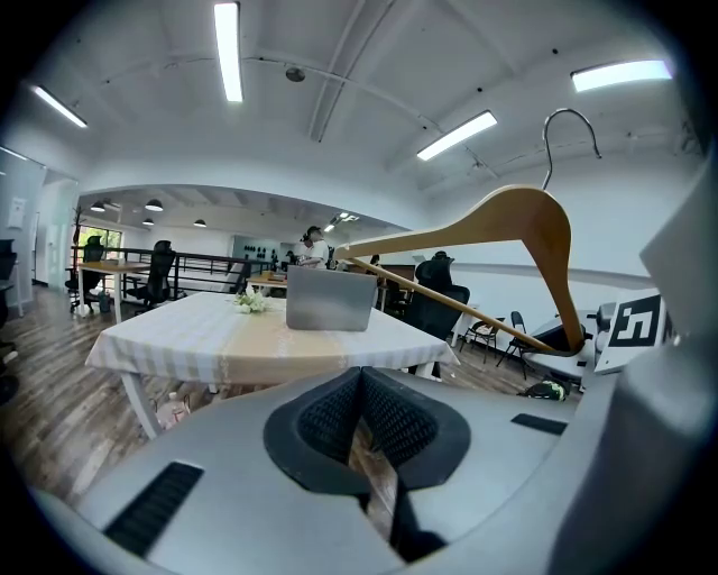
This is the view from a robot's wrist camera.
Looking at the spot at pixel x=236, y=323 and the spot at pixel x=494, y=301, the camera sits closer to the spot at pixel x=236, y=323.
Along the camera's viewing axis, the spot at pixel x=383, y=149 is 10.0 feet out.
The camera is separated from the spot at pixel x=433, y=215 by 13.1 feet.
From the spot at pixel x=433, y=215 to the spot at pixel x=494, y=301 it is 8.5 feet.
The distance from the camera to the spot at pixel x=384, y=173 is 11.4 feet.
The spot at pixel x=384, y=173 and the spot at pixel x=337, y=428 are 14.4 feet apart.
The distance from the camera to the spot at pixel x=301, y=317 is 2.2 feet.
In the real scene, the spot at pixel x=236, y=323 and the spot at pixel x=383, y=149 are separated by 13.3 feet, point to point.
